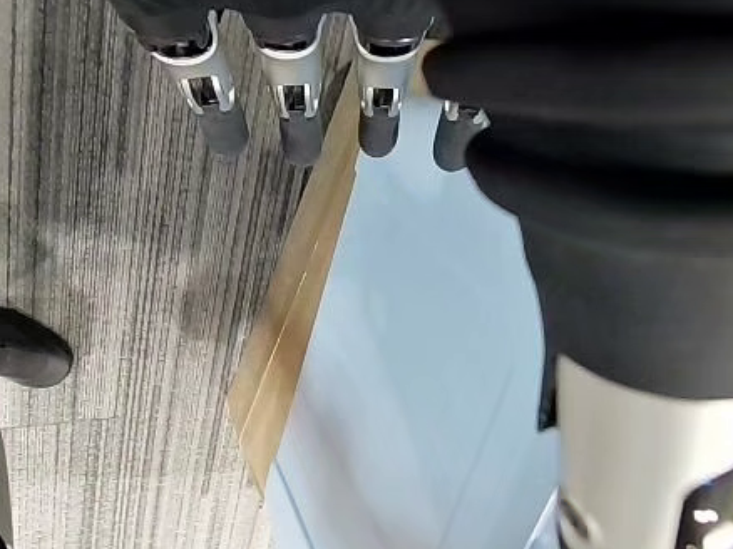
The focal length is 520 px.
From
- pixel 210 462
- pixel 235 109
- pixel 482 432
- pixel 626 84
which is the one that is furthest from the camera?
pixel 210 462

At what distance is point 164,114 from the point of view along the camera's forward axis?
0.55m

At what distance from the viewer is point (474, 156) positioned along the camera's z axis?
0.07 meters

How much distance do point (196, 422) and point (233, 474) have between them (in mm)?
127

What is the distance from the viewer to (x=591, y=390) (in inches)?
2.86

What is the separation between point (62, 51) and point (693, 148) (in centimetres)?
57.9

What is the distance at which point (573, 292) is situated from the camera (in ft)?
0.21

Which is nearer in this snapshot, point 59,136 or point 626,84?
point 626,84

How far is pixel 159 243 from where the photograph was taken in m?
0.60

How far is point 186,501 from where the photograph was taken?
781 mm

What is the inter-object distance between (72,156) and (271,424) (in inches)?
14.27

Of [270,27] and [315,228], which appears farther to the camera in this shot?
[315,228]

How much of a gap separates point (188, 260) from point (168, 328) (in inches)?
3.79

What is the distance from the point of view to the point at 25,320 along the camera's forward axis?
0.56m

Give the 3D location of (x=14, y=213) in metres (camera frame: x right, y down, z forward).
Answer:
(-0.368, -0.064, 0.524)

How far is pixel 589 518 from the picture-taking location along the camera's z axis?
8.5 cm

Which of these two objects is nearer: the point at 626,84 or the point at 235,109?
the point at 626,84

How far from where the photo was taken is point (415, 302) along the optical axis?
14.20 inches

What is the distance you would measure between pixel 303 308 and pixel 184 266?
158 millimetres

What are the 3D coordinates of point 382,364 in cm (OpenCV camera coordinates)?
(1.1, 6.5, 38.6)

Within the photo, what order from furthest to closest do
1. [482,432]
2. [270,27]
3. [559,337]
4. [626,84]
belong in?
[482,432], [270,27], [559,337], [626,84]

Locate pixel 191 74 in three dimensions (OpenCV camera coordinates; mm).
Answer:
(-44, -50, 128)

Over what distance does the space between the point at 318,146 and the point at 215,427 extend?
65.6 centimetres
